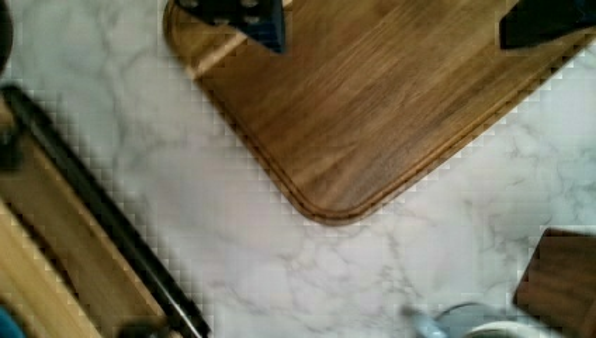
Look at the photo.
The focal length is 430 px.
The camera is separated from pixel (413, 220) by 0.444 m.
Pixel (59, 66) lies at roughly 0.475 m from the camera.
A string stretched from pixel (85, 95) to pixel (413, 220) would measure 0.374 m.
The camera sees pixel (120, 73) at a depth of 0.469 m.
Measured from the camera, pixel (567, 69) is 0.442 m away.
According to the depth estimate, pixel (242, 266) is 0.450 m from the camera.
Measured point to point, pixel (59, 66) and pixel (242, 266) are 0.295 m apart.
